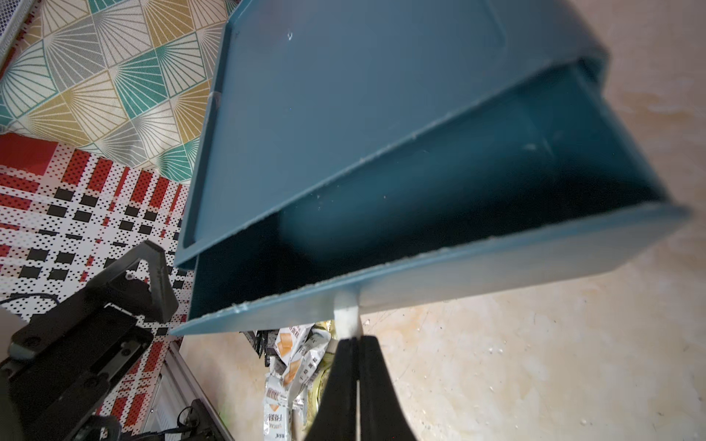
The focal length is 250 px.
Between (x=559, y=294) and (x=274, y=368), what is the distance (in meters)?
0.352

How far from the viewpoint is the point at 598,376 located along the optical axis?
0.603 feet

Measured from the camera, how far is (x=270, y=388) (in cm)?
33.9

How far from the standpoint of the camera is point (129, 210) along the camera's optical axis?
0.554m

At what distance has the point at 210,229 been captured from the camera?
0.418 feet

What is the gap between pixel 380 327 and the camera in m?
0.301

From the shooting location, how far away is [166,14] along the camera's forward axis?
1.376 feet

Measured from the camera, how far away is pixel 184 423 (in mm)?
460

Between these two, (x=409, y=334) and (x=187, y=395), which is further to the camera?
(x=187, y=395)

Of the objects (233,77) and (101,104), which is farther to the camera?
(101,104)

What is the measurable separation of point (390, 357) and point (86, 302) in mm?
284

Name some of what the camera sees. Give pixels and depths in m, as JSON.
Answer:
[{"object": "cookies", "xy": [293, 365], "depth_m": 0.322}]

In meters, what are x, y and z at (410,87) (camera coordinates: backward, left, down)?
(-0.068, -0.015, -0.034)

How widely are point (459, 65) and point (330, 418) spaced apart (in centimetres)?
8.6

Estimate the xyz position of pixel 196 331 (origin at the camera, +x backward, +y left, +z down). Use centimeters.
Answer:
(-13.1, 8.4, 5.6)

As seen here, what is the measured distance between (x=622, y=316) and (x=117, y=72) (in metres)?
0.689

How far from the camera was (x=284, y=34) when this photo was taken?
0.140 metres
